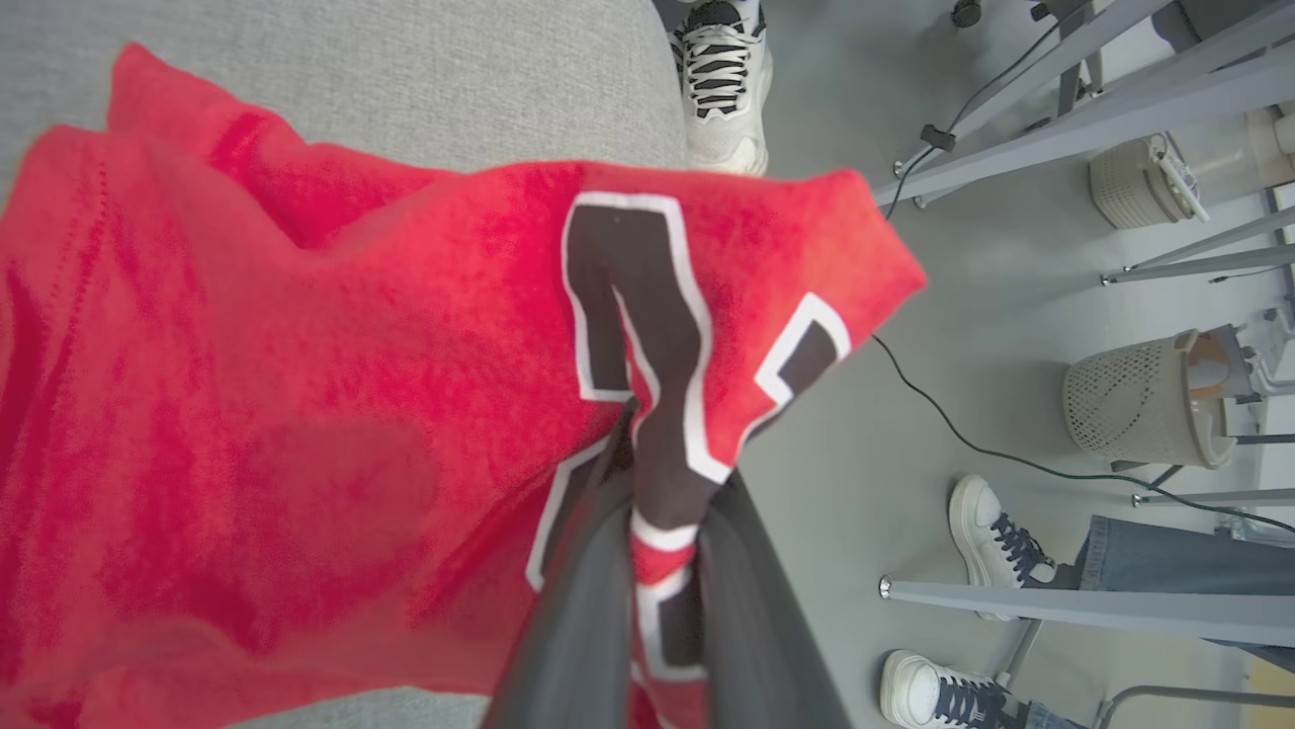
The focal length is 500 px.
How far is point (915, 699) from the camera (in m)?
0.796
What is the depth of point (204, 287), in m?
0.128
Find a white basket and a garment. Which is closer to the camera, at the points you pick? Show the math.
White basket: pixel (1130, 421), depth ≈ 101.1 cm
Garment: pixel (254, 433), depth ≈ 13.3 cm
Depths: 13.3 < 101.1
Closer: garment
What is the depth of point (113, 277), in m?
0.121
